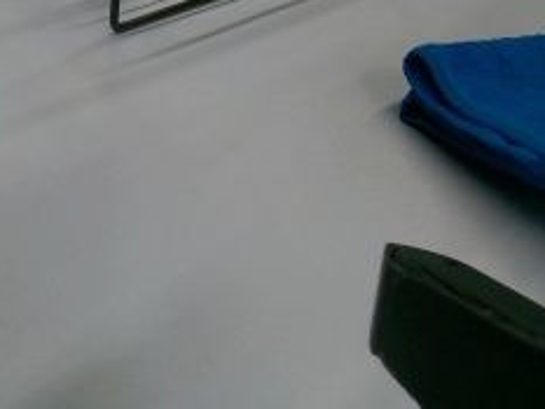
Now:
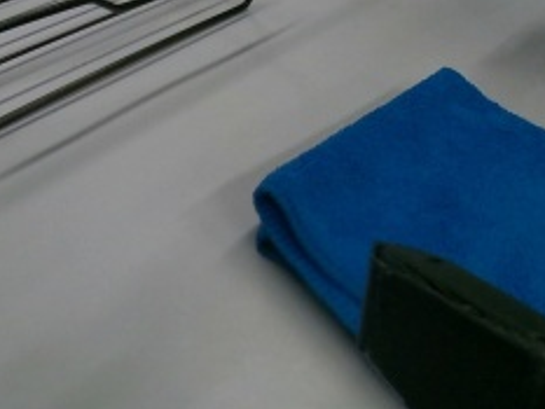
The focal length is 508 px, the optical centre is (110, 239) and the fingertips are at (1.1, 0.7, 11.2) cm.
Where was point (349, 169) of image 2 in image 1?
[498, 63]
